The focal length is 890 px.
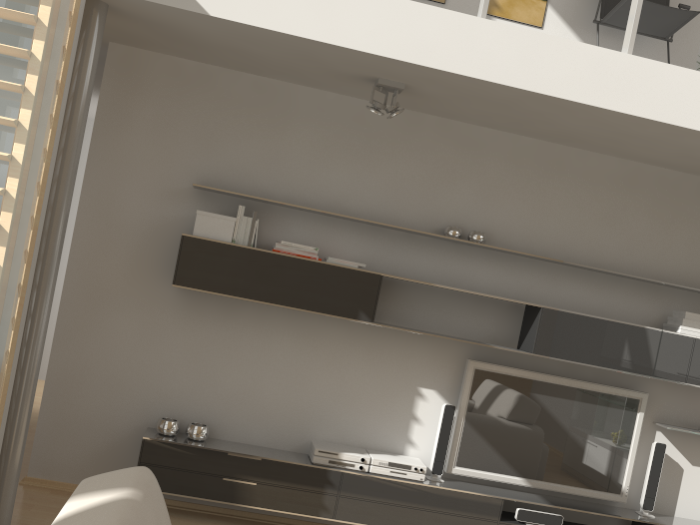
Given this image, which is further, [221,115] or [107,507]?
[221,115]

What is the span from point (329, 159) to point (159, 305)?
4.52ft

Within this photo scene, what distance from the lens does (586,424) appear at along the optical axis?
5655 mm

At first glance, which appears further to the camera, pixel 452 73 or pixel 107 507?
pixel 452 73

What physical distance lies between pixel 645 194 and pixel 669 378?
3.96ft

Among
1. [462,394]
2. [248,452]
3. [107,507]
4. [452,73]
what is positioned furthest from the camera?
[462,394]

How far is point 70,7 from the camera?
3.99 m

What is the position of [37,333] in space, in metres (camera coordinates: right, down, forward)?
(-1.57, 0.36, 4.42)

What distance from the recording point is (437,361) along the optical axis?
18.4ft

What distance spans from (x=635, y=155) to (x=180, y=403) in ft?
10.6

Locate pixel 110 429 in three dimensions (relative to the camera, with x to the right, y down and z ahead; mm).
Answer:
(-1460, 1019, 5344)

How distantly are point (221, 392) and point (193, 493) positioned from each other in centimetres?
64

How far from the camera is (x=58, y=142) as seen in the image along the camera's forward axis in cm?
423

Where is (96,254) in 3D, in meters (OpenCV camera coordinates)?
(-1.53, -0.05, 5.34)

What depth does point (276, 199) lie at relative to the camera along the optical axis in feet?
18.0

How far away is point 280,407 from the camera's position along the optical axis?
5.48 m

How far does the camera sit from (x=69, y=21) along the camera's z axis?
4.02 meters

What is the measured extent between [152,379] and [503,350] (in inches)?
87.4

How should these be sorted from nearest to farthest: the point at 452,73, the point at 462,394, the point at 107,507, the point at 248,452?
the point at 107,507, the point at 452,73, the point at 248,452, the point at 462,394

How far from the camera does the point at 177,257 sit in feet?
17.7

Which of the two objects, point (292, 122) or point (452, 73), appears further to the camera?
point (292, 122)

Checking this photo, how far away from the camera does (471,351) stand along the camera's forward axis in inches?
222

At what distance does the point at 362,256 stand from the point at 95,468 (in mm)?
2095
